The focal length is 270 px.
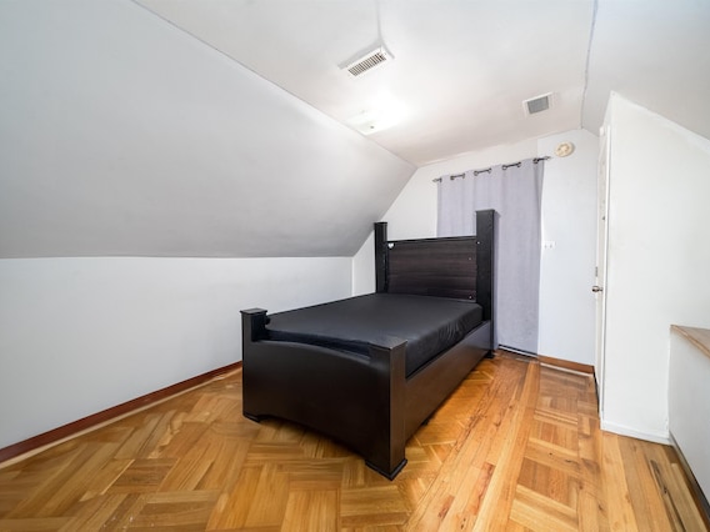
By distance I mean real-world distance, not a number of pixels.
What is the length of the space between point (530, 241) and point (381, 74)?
2243mm

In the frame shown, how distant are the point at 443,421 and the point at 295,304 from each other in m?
2.04

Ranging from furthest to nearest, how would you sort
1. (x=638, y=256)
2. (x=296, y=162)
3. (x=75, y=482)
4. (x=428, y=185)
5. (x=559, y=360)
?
(x=428, y=185), (x=559, y=360), (x=296, y=162), (x=638, y=256), (x=75, y=482)

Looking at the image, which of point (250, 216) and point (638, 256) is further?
point (250, 216)

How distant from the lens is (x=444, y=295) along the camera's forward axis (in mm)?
3280

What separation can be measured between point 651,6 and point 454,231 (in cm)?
228

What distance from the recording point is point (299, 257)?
3420 mm

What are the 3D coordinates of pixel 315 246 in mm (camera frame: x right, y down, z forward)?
(-525, -250, 3462)

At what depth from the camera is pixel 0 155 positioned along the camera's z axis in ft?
3.71

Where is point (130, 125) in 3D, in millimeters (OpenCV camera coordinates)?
(-1213, -757, 1388)

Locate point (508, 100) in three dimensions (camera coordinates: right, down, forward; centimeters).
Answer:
(116, -127, 218)

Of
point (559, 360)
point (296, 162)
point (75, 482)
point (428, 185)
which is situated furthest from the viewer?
point (428, 185)

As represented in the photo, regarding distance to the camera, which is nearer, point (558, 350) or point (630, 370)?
point (630, 370)

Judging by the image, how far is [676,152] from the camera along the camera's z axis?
1659 millimetres

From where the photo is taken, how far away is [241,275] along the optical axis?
2.74m

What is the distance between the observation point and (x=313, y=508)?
1.18 metres

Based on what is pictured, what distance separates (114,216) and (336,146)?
1.78m

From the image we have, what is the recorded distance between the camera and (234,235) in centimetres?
244

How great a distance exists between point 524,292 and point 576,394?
40.7 inches

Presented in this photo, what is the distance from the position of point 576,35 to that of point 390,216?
8.33 ft

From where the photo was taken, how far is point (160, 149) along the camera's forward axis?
1.56 m

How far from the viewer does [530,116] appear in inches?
96.8
